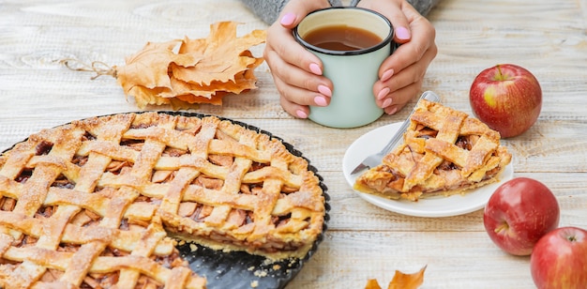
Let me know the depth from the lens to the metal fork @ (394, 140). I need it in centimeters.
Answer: 103.3 cm
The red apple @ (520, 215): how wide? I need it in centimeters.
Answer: 6.7 cm
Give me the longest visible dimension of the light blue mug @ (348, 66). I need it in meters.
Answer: 0.123 m
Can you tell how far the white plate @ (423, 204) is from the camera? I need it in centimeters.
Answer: 97.3 cm
